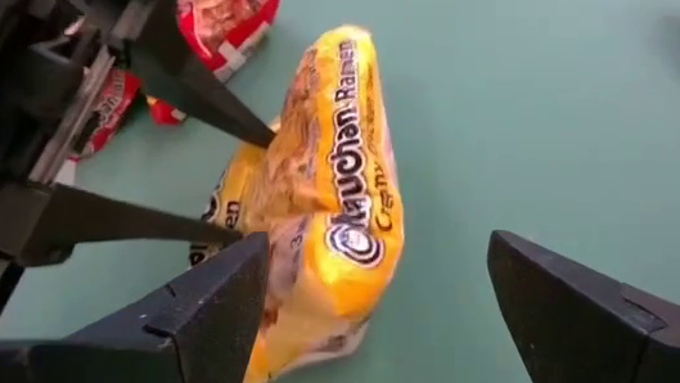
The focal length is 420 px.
Q: How much depth separates the spot at pixel column 617, row 237 from the spot at pixel column 648, row 21? Use centimeters. Roughly is fine.
A: 3
Q: How far is the spot at pixel column 117, row 370 from where the picture was taken? Use centimeters. Roughly is fine.
A: 5
Q: distance camera the spot at pixel column 621, row 160
Use centimeters. Roughly is fine.
A: 14
Q: So how far away from us is the spot at pixel column 485, row 357 in this picture? Use centimeters. Roughly is fine.
A: 13
Q: Pick the nearer of the spot at pixel column 616, row 88 and the spot at pixel column 332, row 253.
A: spot at pixel column 332, row 253
Q: How distant is the spot at pixel column 621, row 160 from the spot at pixel column 616, row 88? Use centimeters. Roughly is fine.
A: 3
Q: I'd like to know the distance between the spot at pixel column 332, row 253 and the spot at pixel column 485, row 357. Use centimeters. Roughly is fine.
A: 6
